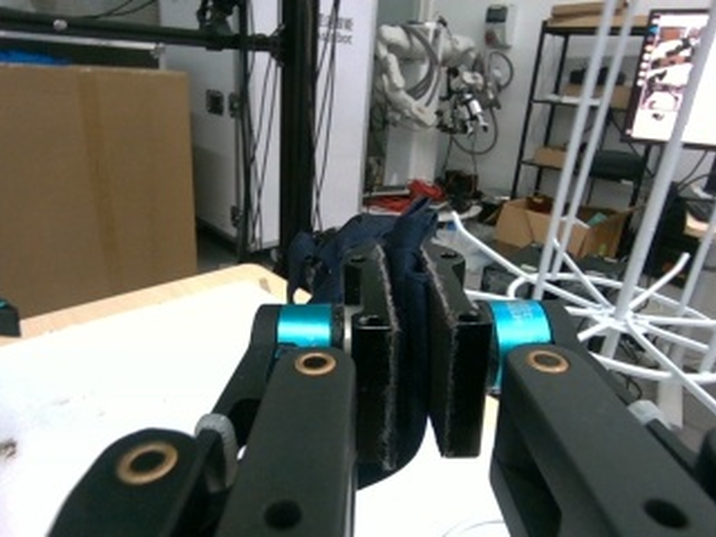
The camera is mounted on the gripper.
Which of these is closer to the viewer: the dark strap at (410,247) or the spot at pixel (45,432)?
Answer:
the dark strap at (410,247)
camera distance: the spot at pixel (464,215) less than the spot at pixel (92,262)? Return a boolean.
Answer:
false
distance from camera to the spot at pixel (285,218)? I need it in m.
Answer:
1.53 metres
